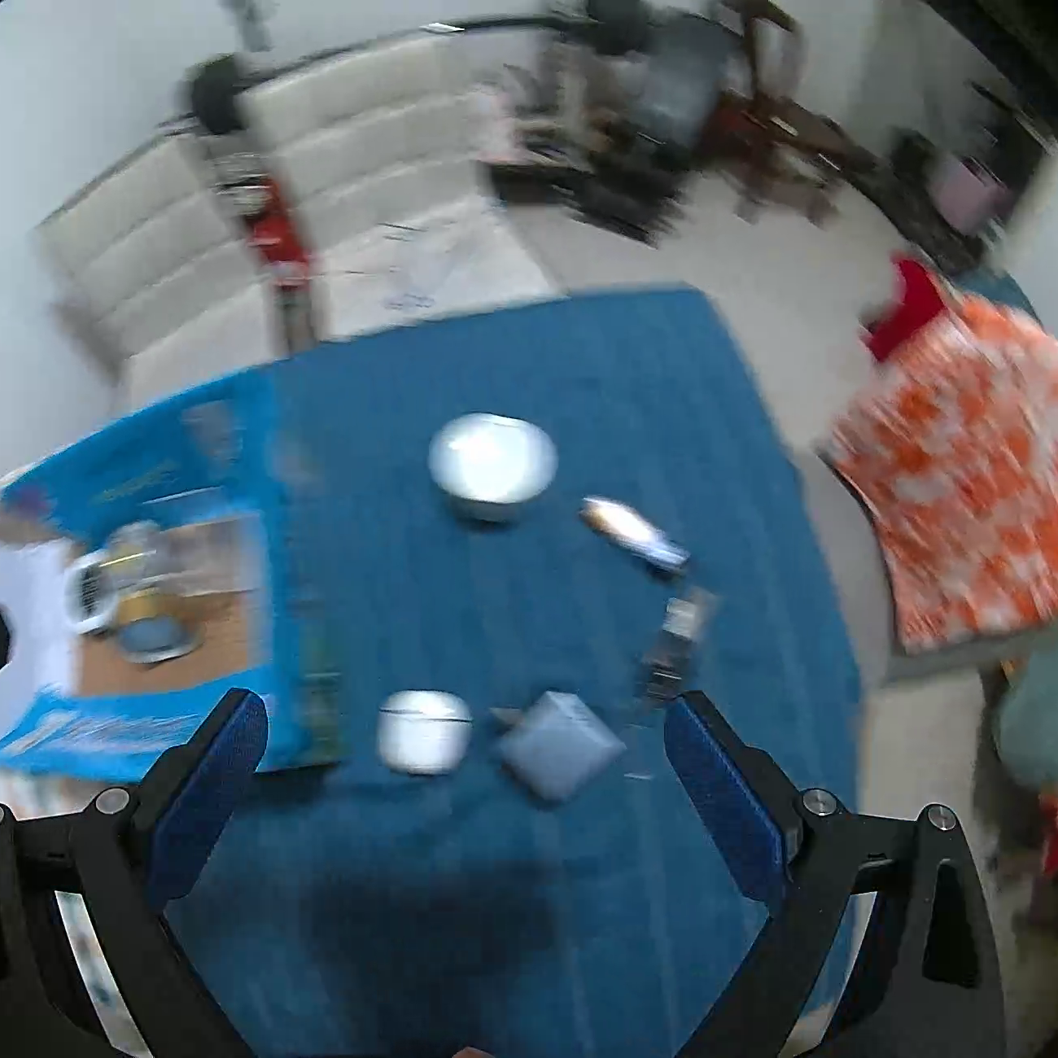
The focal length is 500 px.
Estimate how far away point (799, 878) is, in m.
0.048
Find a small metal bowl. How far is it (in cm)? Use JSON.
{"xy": [492, 465], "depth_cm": 34.0}
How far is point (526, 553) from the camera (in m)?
0.358
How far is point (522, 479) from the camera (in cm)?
33.4
